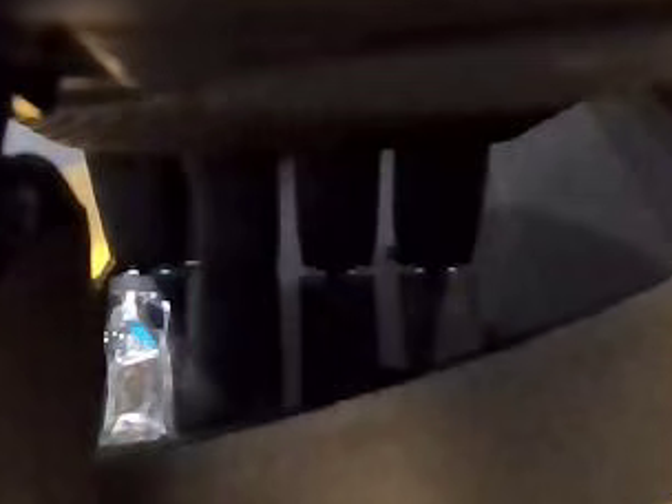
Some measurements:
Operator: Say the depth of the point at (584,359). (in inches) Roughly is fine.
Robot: 3 in from the camera.
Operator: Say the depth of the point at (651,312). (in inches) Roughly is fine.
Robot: 3 in from the camera.
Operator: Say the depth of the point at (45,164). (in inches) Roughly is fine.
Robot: 2 in from the camera.
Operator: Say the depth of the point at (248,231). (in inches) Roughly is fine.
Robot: 4 in from the camera.
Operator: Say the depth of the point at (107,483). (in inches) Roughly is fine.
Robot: 3 in from the camera.
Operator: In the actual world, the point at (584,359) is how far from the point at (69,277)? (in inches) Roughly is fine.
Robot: Looks like 2 in.
